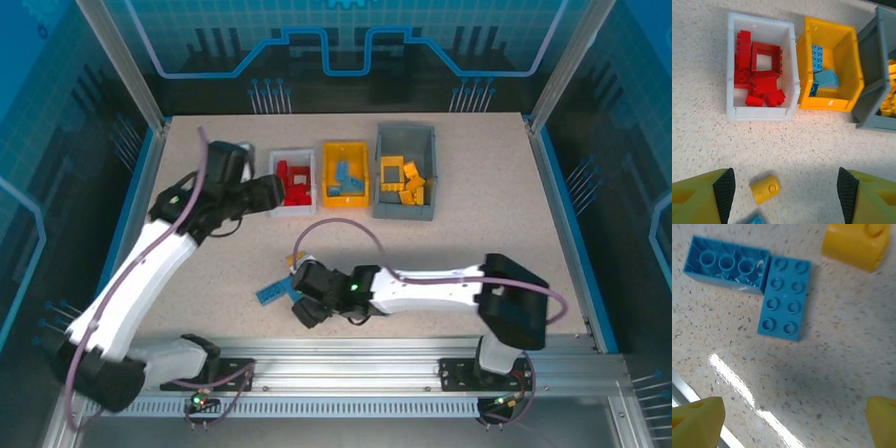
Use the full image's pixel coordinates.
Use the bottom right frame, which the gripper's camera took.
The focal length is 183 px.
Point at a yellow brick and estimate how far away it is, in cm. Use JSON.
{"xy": [856, 243], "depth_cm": 13.4}
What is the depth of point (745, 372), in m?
0.16
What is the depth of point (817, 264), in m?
0.16
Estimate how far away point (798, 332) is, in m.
0.14
